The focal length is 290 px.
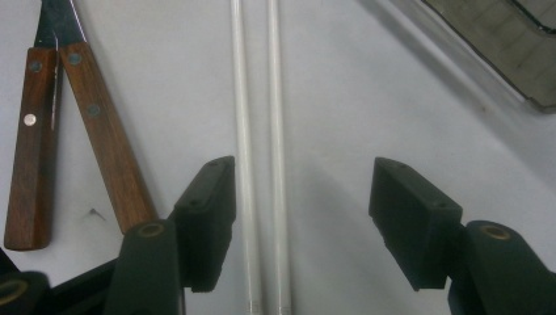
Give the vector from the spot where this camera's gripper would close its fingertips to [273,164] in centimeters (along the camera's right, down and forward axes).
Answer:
(-1.1, -0.3, 2.8)

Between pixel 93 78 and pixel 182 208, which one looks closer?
pixel 182 208

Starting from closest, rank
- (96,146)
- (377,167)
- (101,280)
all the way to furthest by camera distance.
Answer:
(101,280), (377,167), (96,146)

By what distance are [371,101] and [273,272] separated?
9.6 centimetres

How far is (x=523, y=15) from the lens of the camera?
0.128 metres

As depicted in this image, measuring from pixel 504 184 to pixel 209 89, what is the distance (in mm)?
152

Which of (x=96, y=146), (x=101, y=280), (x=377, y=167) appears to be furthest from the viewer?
(x=96, y=146)

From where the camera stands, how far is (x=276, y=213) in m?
0.138

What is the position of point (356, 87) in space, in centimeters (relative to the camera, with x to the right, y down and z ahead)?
(3.9, -3.5, 14.3)

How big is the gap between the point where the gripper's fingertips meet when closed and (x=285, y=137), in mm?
34

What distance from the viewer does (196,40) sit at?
148 millimetres

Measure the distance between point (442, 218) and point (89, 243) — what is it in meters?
0.153

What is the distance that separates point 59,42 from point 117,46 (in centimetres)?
2.6

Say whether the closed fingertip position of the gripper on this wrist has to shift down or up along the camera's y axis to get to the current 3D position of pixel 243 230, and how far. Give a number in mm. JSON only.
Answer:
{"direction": "down", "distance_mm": 29}

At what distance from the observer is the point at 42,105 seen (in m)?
0.137

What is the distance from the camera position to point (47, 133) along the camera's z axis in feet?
0.451

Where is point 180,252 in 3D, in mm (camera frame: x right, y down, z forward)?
(-24, 23, 70)

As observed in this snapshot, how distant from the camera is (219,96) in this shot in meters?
0.145

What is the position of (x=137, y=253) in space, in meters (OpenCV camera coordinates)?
(-0.029, 0.020, 0.058)

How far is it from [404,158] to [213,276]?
0.107 m

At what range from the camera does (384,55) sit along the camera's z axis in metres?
0.144

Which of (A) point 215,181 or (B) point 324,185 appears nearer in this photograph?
(A) point 215,181

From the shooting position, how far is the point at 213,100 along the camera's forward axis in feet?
0.476

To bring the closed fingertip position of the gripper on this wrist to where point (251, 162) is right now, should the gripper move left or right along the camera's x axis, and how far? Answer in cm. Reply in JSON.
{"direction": "left", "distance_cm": 2.2}

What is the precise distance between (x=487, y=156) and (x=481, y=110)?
0.075ft

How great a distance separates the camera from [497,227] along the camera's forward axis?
6.6 cm
